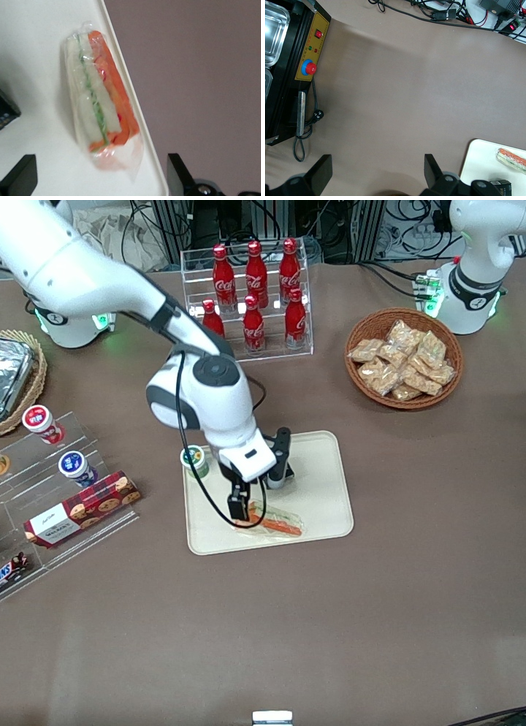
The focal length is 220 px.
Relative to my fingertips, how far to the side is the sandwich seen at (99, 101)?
left: 0.010 metres
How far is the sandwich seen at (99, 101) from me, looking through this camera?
0.236 metres
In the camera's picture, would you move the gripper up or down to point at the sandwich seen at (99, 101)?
up
